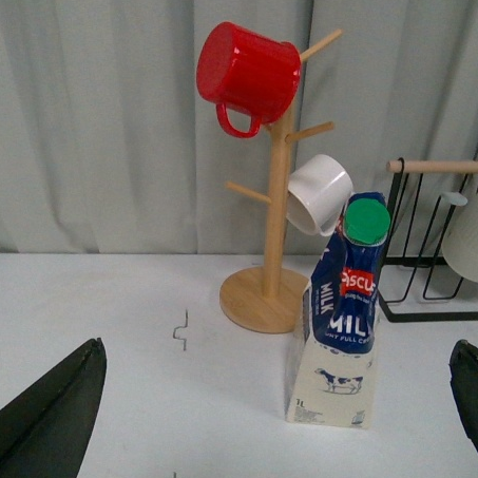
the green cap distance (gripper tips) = 19.7 centimetres
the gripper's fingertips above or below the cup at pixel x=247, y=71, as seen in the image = below
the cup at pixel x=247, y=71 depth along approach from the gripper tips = 28.7 centimetres
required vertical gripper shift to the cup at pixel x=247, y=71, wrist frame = up by 2.8 centimetres
